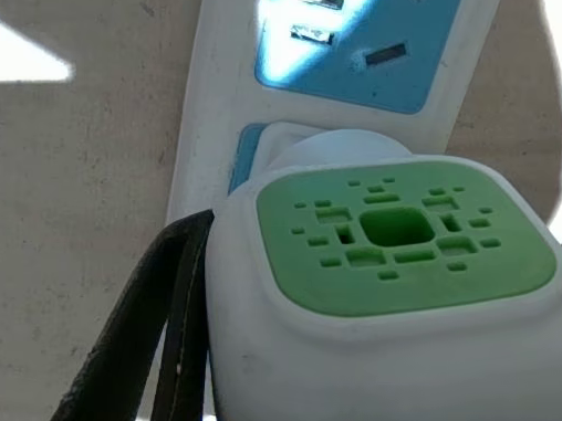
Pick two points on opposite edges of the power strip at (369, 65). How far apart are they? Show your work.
Physical size ≈ 6.5 cm
Edges: (196, 35), (469, 83)
Apparent size = √((469 − 196)² + (83 − 35)²) = 277 px
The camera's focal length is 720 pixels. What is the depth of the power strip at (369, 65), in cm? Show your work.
Distance = focal length × physical size / apparent size = 720 × 6.5 / 277 = 16.9 cm
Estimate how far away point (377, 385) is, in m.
0.080
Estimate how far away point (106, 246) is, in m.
0.181
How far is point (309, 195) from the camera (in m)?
0.103
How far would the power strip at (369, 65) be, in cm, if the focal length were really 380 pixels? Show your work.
Distance = focal length × physical size / apparent size = 380 × 6.5 / 277 = 8.9 cm
